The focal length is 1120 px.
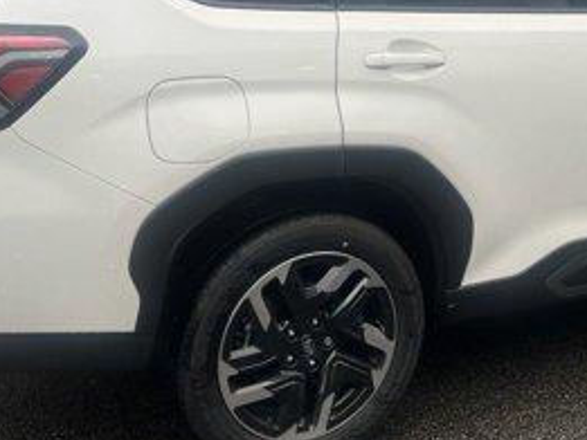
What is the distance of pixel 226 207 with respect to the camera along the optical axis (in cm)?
289

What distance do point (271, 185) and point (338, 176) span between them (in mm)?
183

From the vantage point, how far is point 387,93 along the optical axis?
2.94 metres

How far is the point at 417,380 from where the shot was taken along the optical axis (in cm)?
369

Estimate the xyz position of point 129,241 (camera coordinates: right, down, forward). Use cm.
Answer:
(-39, 5, 280)

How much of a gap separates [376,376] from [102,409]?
91cm

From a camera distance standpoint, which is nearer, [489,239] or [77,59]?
[77,59]

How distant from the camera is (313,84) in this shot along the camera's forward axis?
2862 mm

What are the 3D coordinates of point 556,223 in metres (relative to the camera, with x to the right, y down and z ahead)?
(0.78, 0.01, 3.29)

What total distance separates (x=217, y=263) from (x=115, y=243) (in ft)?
0.93

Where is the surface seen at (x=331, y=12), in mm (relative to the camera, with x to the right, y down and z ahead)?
(99, -545, 2914)

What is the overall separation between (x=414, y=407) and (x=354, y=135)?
103 centimetres

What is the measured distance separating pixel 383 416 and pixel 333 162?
790 mm

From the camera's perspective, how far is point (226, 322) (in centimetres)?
295

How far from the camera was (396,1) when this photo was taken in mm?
2998

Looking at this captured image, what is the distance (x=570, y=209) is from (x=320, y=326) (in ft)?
2.74

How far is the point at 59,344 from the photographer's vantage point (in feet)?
9.39

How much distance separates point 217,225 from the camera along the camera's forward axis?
2.94 m

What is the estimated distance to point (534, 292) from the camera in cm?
332
